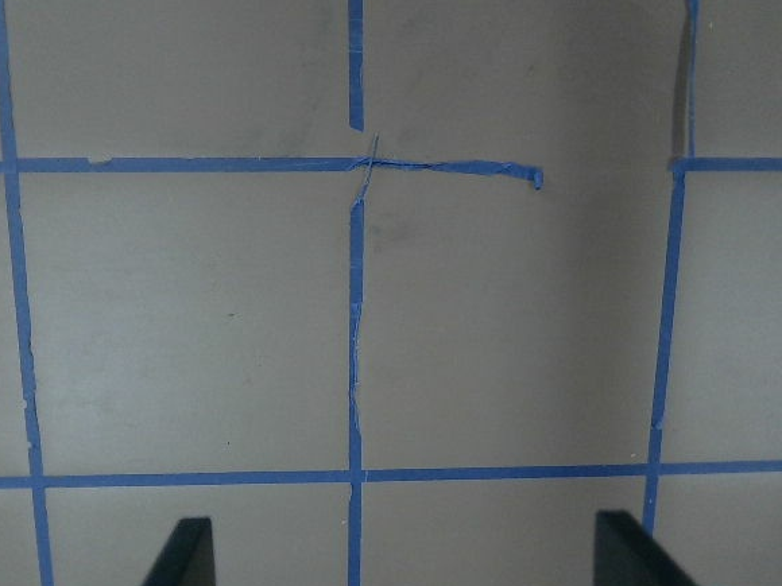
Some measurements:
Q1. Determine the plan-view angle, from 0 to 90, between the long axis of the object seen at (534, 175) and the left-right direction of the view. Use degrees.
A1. 2°

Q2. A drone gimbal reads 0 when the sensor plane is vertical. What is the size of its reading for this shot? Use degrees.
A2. 79°

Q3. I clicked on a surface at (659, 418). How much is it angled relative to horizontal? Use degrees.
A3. 0°

